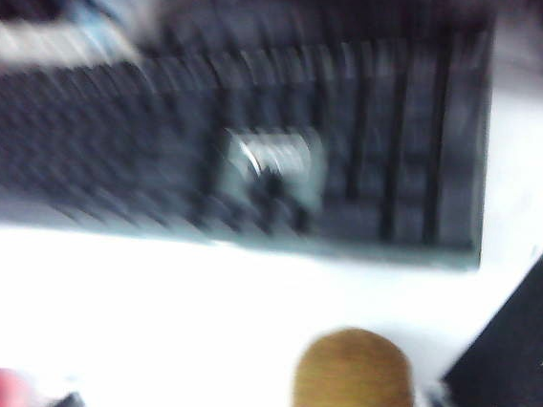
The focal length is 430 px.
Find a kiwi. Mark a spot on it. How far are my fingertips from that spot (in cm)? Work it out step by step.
Where the fingertips would meet: at (248, 395), depth ≈ 9.6 cm
Kiwi: at (351, 392), depth ≈ 17.4 cm
Ahead = object depth - fingertip depth = 17.4 - 9.6 = 7.8 cm
Right of the fingertips ≈ 3.4 cm
Down from the fingertips ≈ 2.9 cm
Straight-line distance = √(ahead² + right² + down²) = √(7.8² + 3.4² + 2.9²) = 9.0 cm
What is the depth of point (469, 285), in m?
0.219
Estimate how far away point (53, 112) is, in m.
0.310
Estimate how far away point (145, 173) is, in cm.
26.5
